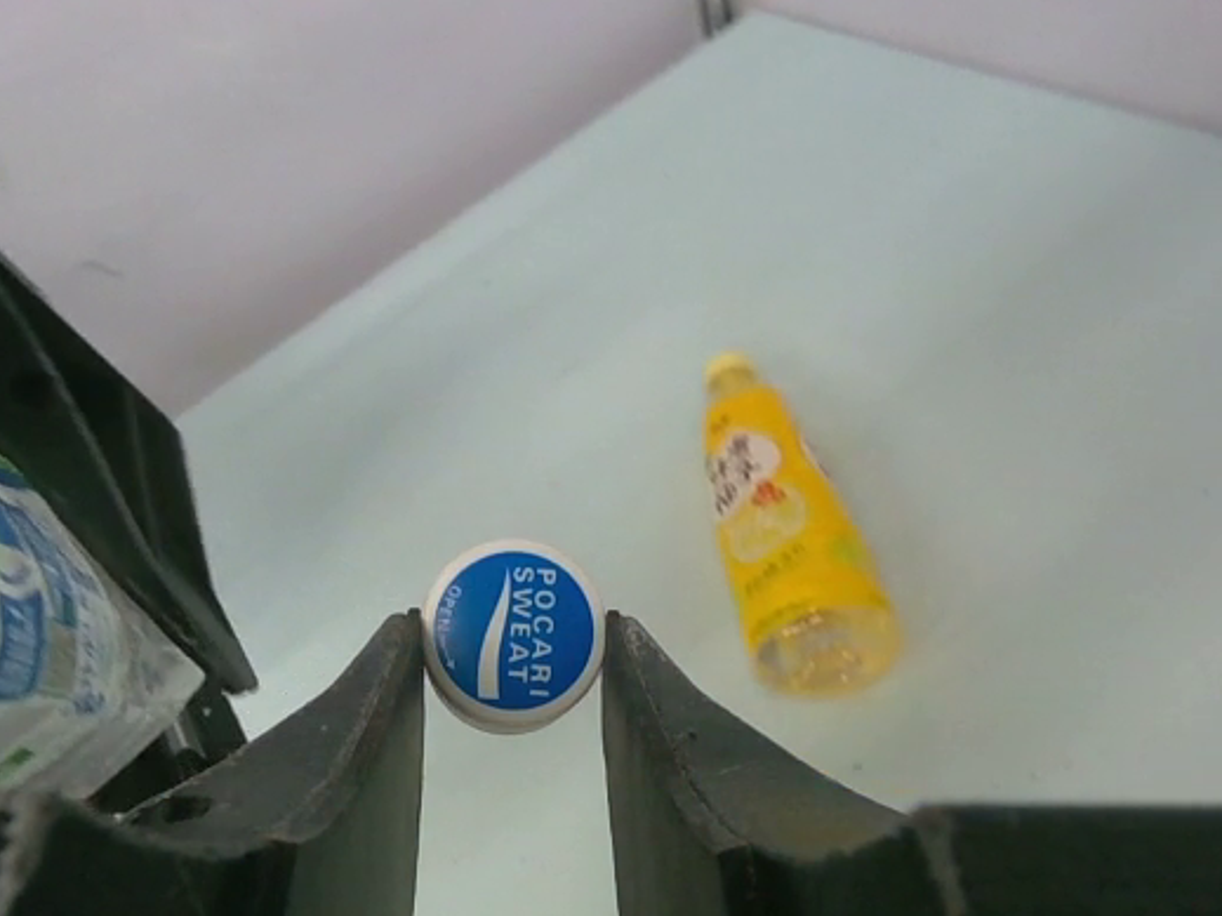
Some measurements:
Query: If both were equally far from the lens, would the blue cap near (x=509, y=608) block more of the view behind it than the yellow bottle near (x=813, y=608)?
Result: No.
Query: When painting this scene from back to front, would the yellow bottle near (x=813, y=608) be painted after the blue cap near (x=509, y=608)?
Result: No.
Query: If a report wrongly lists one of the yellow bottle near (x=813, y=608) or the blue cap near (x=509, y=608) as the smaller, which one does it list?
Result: The yellow bottle.
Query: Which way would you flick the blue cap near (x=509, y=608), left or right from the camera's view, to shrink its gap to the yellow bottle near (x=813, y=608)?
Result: Right.
